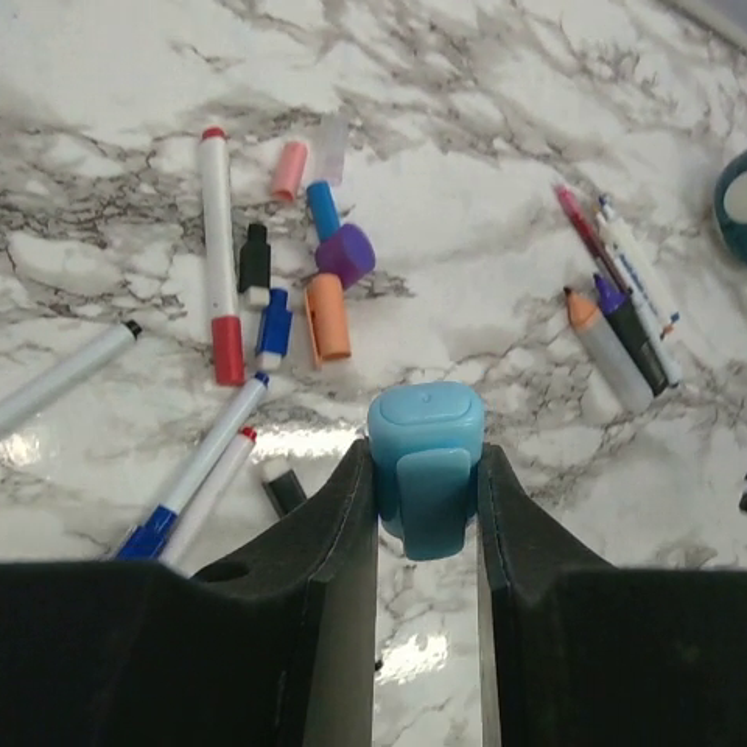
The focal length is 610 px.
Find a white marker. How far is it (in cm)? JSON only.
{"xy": [39, 392], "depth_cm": 23.1}
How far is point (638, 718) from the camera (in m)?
0.029
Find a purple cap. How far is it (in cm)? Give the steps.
Position in the image: (343, 256)
Edge pixels: (327, 272), (368, 238)
Apparent size = √((368 - 327)² + (272 - 238)²) = 53 px
True size ≈ 2.7 cm
Depth = focal length · true size / apparent size = 610 · 2.7 / 53 = 31.1 cm
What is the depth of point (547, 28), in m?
0.460
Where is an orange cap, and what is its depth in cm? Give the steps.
Position in the image: (322, 296)
Edge pixels: (320, 274), (332, 360)
Apparent size = √((332 - 320)² + (360 - 274)²) = 87 px
True size ≈ 4.2 cm
Depth = focal length · true size / apparent size = 610 · 4.2 / 87 = 29.4 cm
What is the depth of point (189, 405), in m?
0.266
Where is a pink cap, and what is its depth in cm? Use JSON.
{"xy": [288, 175], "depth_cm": 30.3}
